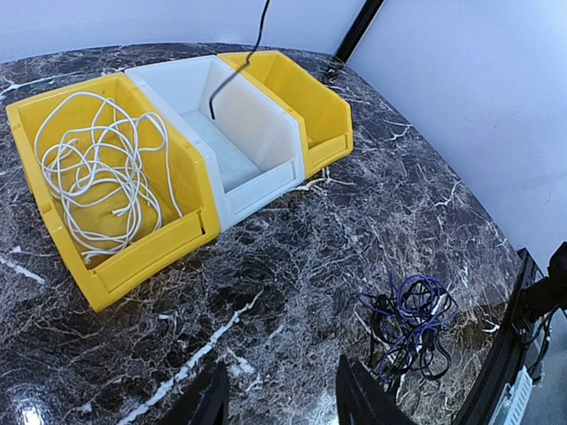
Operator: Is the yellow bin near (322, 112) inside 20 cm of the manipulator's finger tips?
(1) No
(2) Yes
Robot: 1
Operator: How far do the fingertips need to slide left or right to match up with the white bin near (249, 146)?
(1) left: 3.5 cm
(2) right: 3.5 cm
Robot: 1
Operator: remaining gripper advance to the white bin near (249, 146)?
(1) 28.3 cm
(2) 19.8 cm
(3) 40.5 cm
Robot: 1
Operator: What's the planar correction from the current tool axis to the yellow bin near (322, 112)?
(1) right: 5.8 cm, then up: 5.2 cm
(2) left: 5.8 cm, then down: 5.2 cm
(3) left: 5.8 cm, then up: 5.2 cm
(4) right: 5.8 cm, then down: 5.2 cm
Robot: 1
